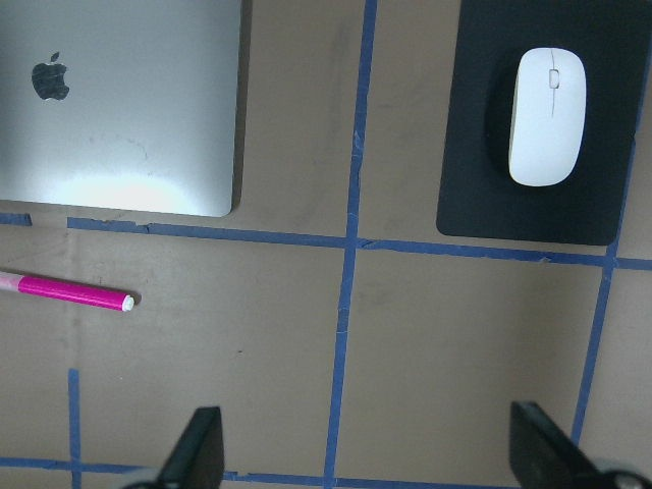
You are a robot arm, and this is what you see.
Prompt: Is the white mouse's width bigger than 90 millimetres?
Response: No

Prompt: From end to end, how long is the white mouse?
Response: Around 112 millimetres

